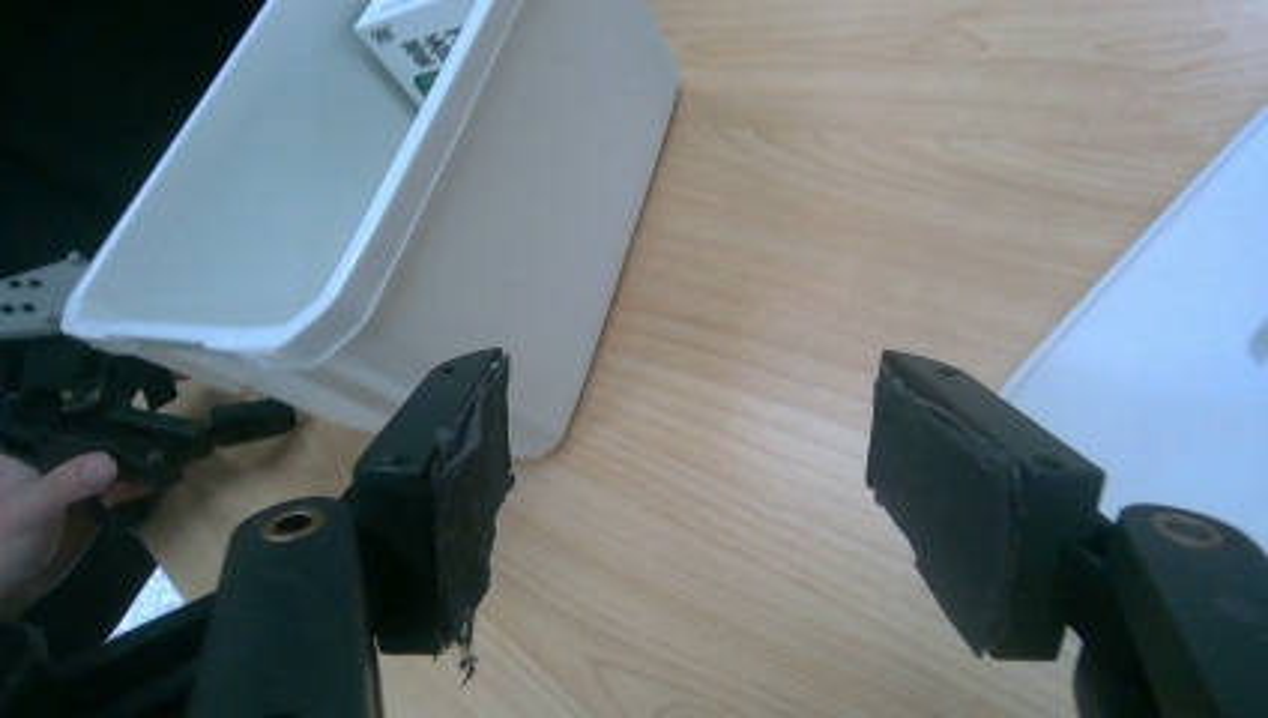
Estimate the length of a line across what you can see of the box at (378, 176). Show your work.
Real span ≈ 20.4 cm
Endpoints: (192, 116), (622, 255)
Apparent span = √((622 - 192)² + (255 - 116)²) = 452 px
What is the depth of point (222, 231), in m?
0.29
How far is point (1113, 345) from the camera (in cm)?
16.8
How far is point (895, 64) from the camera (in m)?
0.28
